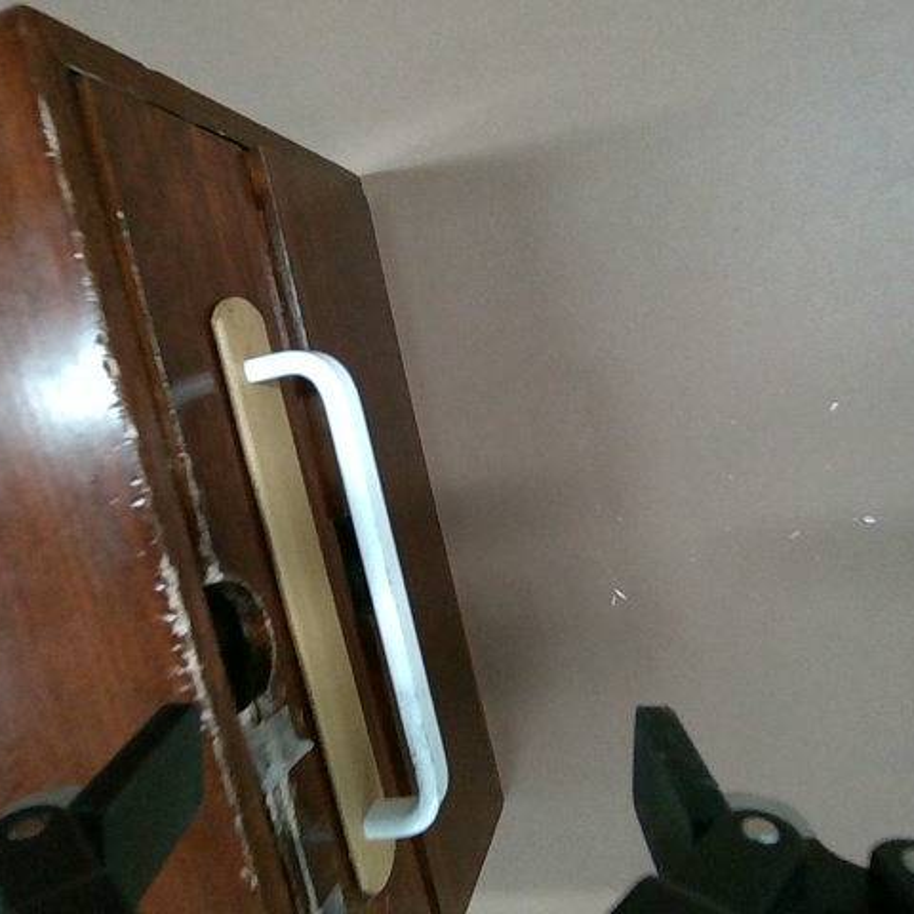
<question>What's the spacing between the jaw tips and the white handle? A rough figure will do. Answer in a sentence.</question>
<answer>The white handle is 10 cm away.</answer>
